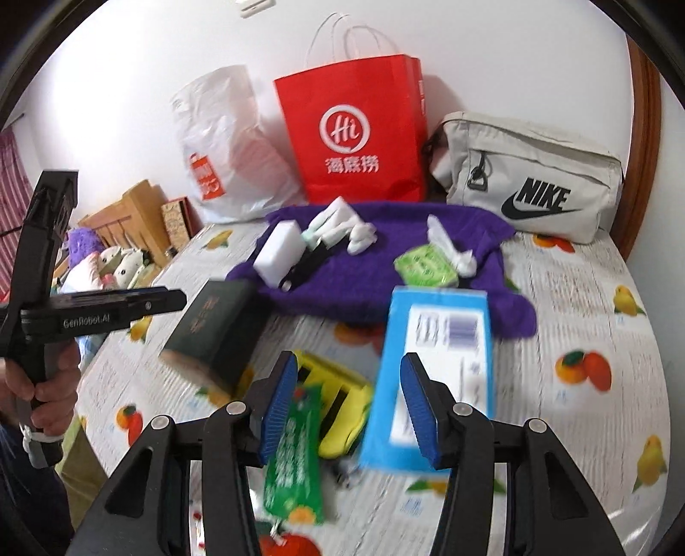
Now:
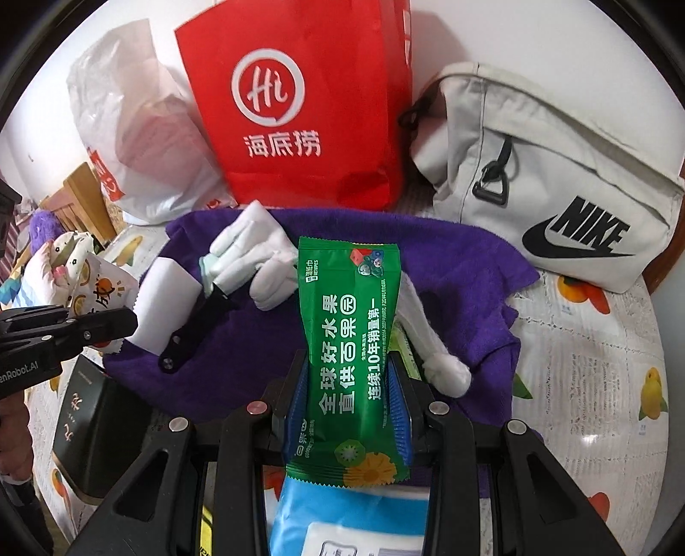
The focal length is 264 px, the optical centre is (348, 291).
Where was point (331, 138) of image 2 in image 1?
[384, 161]
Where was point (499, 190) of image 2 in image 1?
[482, 183]
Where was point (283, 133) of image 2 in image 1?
[354, 157]
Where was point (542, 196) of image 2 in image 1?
[506, 181]
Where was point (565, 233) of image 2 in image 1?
[526, 201]
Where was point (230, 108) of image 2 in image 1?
[317, 140]
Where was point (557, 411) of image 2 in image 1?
[541, 298]
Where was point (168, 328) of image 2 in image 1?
[288, 264]
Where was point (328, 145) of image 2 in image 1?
[383, 165]
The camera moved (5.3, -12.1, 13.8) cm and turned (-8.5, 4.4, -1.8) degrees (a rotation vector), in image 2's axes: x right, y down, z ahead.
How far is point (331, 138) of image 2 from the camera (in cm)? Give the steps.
Match in image 1: (384, 161)
Lens distortion: too large to triangulate
Depth ≈ 21.6 cm
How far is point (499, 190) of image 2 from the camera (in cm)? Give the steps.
Match in image 1: (482, 183)
Lens distortion: too large to triangulate
Depth ≈ 19.0 cm
